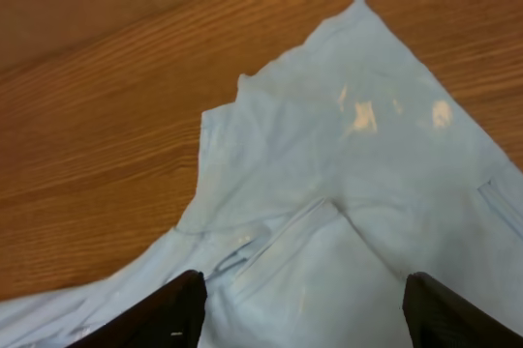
Is the pointing axis of your fingers within 26 mm of the cloth at column 354, row 213? No.
Along the gripper's pointing direction, would the cloth at column 354, row 213 lie beyond a 67 mm advance? Yes.
